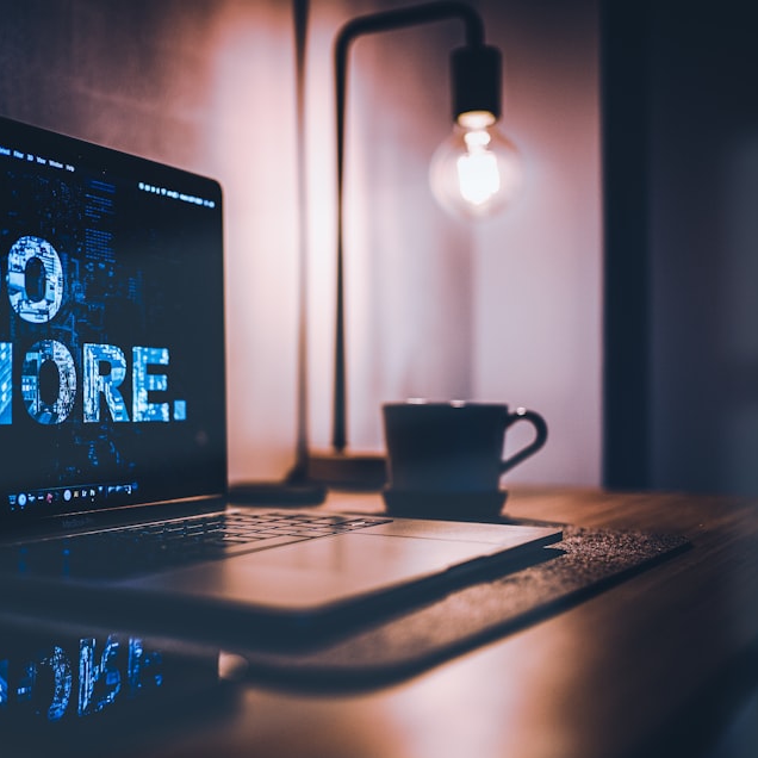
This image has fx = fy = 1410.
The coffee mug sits ninety-seven centimetres from the camera.
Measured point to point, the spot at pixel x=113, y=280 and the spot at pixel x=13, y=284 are nine centimetres apart.
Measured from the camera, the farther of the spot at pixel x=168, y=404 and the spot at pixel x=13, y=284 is the spot at pixel x=168, y=404.
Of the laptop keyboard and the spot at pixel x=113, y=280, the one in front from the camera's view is the laptop keyboard.
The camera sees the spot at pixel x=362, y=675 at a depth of fifty-one centimetres.
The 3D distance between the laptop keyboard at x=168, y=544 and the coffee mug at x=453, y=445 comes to thirty-four centimetres.
